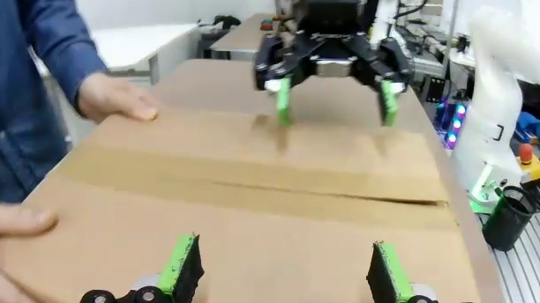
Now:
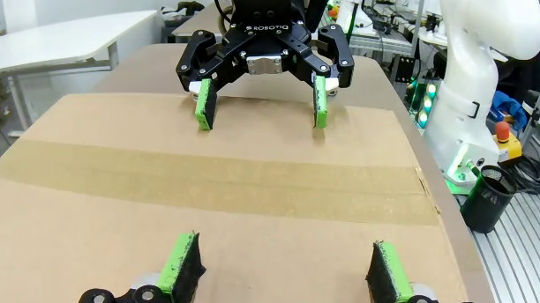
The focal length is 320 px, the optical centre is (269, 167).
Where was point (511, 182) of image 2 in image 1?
[531, 202]
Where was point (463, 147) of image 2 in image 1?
[487, 168]
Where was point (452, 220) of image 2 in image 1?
[470, 231]
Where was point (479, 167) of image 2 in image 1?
[502, 188]
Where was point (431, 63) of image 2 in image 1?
[462, 84]
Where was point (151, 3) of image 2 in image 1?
[187, 16]
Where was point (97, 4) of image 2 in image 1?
[135, 15]
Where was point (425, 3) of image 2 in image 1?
[457, 23]
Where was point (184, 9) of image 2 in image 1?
[221, 23]
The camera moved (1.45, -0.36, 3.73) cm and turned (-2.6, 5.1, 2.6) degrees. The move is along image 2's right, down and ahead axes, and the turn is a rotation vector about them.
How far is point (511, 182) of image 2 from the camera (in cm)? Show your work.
Match in image 1: (531, 202)
Lens distortion: too large to triangulate
Estimated depth ≈ 47.7 cm
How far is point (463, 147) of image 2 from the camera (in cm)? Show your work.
Match in image 1: (487, 168)
Lens distortion: too large to triangulate
Estimated depth ≈ 54.3 cm
